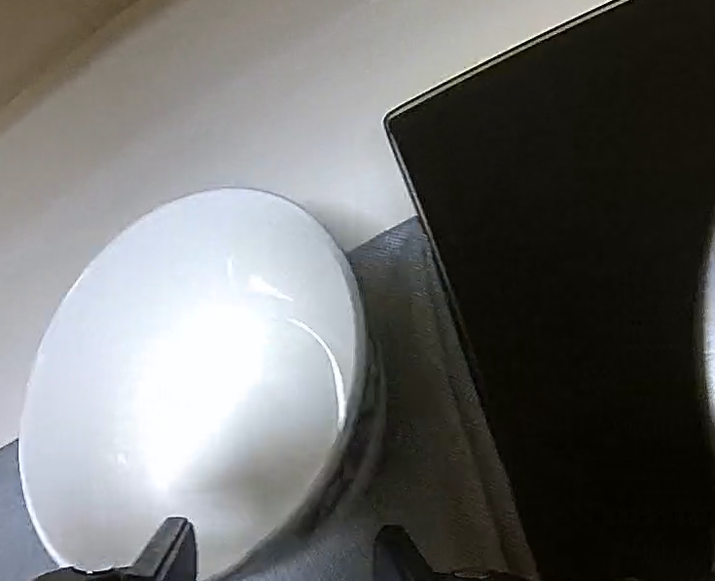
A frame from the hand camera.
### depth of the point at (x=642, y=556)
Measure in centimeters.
Looks like 16.4 cm.

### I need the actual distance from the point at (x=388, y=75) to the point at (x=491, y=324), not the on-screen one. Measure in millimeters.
roughly 122 mm

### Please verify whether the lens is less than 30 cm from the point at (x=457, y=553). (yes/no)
yes

